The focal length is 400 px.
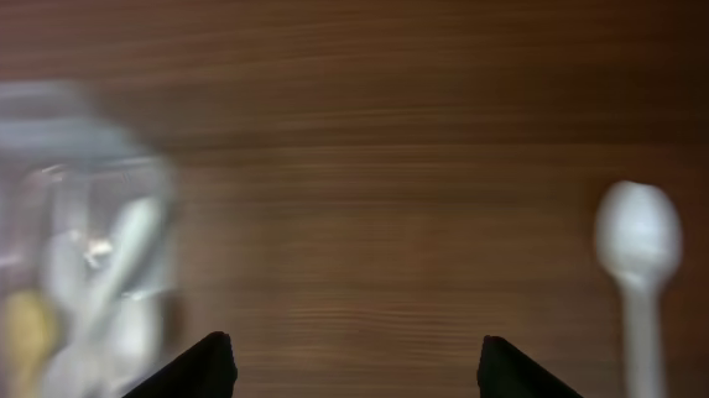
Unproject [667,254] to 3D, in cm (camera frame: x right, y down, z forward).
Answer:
(19.8, 3.5, 25.1)

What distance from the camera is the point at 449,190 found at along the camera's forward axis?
274 millimetres

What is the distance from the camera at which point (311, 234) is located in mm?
276

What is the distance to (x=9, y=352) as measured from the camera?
0.276m

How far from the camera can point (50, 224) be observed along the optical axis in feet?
0.954

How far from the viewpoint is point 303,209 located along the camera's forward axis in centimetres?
27.9

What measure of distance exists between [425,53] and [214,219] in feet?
0.632

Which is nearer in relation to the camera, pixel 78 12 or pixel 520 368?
pixel 520 368

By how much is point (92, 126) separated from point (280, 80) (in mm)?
147

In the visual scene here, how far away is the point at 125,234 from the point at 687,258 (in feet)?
1.242

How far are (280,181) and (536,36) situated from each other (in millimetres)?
212

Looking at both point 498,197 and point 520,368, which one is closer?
point 520,368

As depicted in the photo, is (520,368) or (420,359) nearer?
(520,368)

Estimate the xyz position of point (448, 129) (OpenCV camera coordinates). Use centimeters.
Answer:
(6.6, -4.9, 28.2)

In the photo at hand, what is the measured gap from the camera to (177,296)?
0.902 ft

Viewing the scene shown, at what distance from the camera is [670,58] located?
279 millimetres

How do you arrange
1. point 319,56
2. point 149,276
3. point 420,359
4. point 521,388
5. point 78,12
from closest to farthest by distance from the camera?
point 521,388 → point 420,359 → point 149,276 → point 319,56 → point 78,12

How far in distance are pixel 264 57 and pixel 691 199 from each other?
0.311 metres

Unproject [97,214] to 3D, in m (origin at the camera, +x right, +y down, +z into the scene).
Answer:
(-0.187, 0.011, 0.290)

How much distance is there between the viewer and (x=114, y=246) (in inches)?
11.18

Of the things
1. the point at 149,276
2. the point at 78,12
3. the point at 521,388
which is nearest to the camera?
the point at 521,388

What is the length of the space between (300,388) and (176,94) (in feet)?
0.754

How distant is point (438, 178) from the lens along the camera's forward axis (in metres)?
0.276
